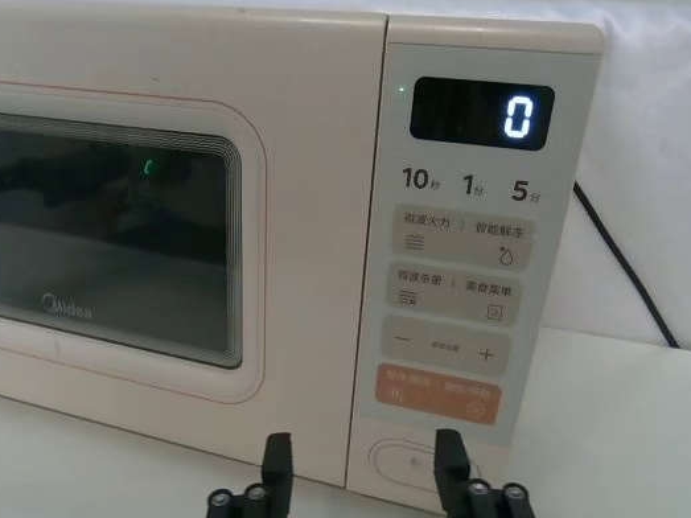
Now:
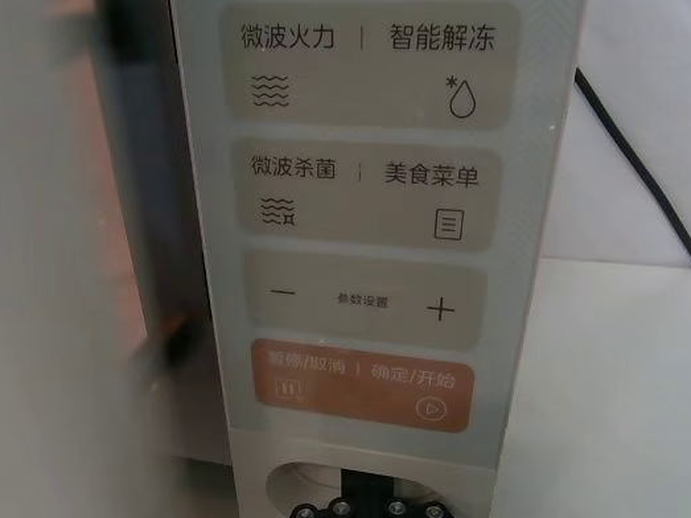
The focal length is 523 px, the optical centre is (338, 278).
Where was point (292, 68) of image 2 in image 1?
[427, 233]
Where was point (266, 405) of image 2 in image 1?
[380, 402]
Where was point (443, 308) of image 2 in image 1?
[487, 354]
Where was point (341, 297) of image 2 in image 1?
[434, 344]
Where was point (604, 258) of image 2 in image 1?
[597, 332]
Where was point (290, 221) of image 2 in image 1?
[413, 303]
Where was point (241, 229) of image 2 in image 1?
[385, 304]
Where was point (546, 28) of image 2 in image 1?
[546, 232]
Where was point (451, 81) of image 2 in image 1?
[502, 248]
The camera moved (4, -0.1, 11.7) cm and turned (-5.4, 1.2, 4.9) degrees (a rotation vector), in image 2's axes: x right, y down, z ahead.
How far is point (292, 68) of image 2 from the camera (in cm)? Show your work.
In image 1: (427, 233)
Lens distortion: small
Without the rotation = (427, 233) rotated by (5.4, -1.2, -4.9) degrees = (411, 176)
Shift in x = 411 - 292 = 119 px
Pixels from centre = 411 - 338 = 73 px
Depth = (focal length * move right - pixels from centre * move ahead) / shift = (523 * 4 - 73 * 11.7) / 119 = (2092 - 854.1) / 119 = 1237.9 / 119 = 10.4 cm
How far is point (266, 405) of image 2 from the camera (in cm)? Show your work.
In image 1: (380, 402)
Lens distortion: small
Without the rotation = (380, 402) rotated by (5.4, -1.2, -4.9) degrees = (377, 347)
Shift in x = 377 - 266 = 111 px
Pixels from centre = 377 - 338 = 39 px
Depth = (focal length * move right - pixels from centre * move ahead) / shift = (523 * 4 - 39 * 11.7) / 111 = (2092 - 456.3) / 111 = 1635.7 / 111 = 14.7 cm
